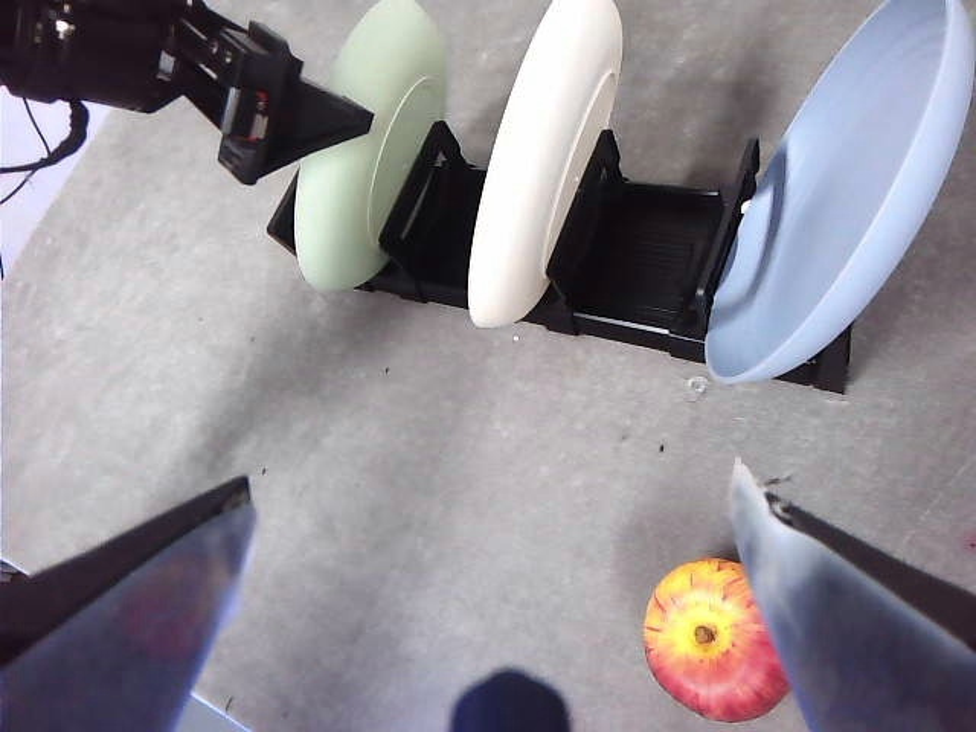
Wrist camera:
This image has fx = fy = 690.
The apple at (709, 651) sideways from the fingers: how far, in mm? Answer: right by 94
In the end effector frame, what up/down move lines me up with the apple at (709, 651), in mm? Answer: down by 159
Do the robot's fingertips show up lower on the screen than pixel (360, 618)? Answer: no
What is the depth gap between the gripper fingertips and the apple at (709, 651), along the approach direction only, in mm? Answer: 125
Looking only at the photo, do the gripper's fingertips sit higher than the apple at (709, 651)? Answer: yes
